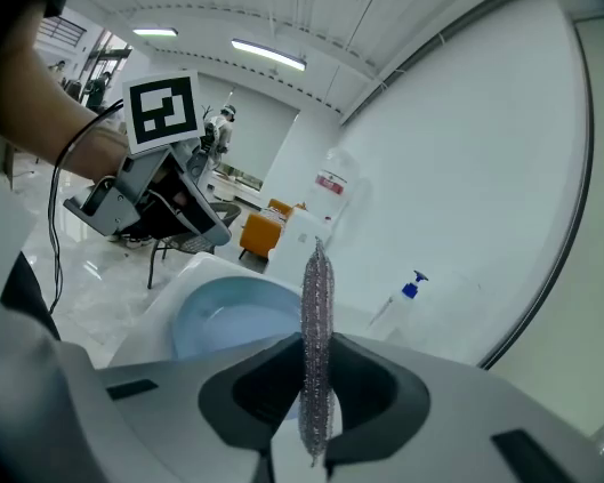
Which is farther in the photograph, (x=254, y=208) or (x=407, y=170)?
(x=254, y=208)

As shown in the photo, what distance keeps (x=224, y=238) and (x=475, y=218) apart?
0.52 meters

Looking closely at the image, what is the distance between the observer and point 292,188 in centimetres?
365.0

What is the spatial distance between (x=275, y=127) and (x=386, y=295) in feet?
13.42

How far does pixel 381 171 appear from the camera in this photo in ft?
2.94

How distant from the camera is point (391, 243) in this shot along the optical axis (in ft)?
1.92

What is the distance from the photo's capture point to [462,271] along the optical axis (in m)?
0.29

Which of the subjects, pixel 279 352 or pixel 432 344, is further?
pixel 432 344

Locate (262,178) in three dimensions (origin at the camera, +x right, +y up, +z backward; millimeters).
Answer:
(-912, 1413, -3787)

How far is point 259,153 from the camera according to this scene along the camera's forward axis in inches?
142.49

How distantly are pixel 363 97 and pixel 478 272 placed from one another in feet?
10.01

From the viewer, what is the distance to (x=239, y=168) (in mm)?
3683

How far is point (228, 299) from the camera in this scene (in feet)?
0.93

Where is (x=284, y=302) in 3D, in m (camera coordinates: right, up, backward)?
(-0.036, -0.122, -0.340)

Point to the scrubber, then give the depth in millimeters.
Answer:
(316, 308), 98 millimeters

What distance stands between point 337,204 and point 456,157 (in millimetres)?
780

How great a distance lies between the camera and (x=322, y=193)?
1107 millimetres

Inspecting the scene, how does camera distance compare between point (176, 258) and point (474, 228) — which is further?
point (176, 258)
